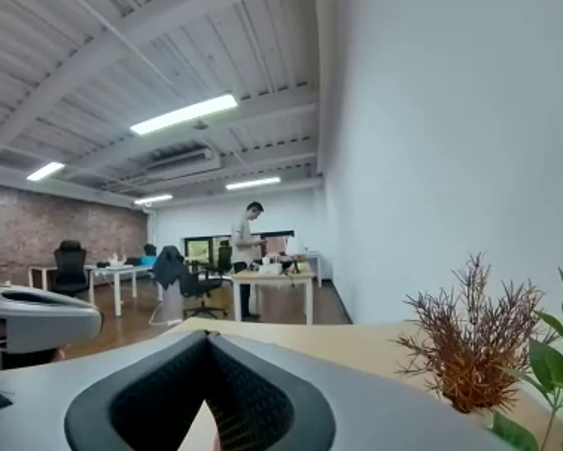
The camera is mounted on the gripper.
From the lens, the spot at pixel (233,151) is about 15.7 feet away.
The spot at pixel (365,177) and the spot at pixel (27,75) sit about 13.1 feet from each other.
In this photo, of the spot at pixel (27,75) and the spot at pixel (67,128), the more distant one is the spot at pixel (67,128).
